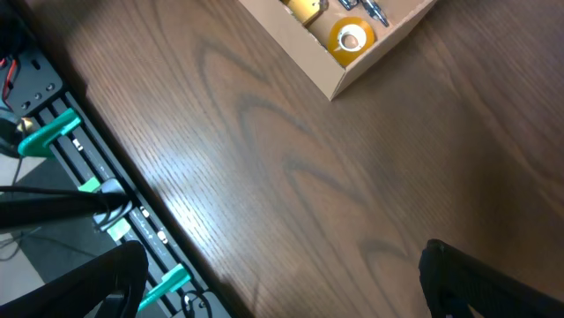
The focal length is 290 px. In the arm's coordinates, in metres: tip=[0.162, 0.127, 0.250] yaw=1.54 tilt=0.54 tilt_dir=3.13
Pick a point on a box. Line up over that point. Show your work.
Box: at (302, 41)
Where the gripper would land: (282, 208)
Offset right in the image ≈ 0.020 m
Offset up in the image ≈ 0.175 m
Image right, in the arm's axes = (cos(yaw), sin(yaw)) = (cos(1.54), sin(1.54)) = (0.031, 1.000)
Image up, in the arm's axes = (-sin(yaw), cos(yaw)) = (-1.000, 0.031)
Move = offset right · image right + offset up · image up = 0.020 · (0.031, 1.000) + 0.175 · (-1.000, 0.031) = (-0.174, 0.025) m
Target = tip + move = (0.162, 0.127) + (-0.174, 0.025) = (-0.012, 0.152) m
Distance to move = √((-0.174)² + 0.025²) = 0.176 m
Lined up already (within 0.02 m)? 0.176 ≥ 0.02, so no
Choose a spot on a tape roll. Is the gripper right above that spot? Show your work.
Tape roll: at (351, 35)
Where the gripper would land: (282, 208)
Offset right in the image ≈ 0.084 m
Offset up in the image ≈ 0.216 m
Image right, in the arm's axes = (cos(yaw), sin(yaw)) = (cos(1.54), sin(1.54)) = (0.031, 1.000)
Image up, in the arm's axes = (-sin(yaw), cos(yaw)) = (-1.000, 0.031)
Move = offset right · image right + offset up · image up = 0.084 · (0.031, 1.000) + 0.216 · (-1.000, 0.031) = (-0.213, 0.091) m
Target = tip + move = (0.162, 0.127) + (-0.213, 0.091) = (-0.051, 0.218) m
Distance to move = √((-0.213)² + 0.091²) = 0.232 m
Lined up (within 0.02 m)? 0.232 ≥ 0.02, so no
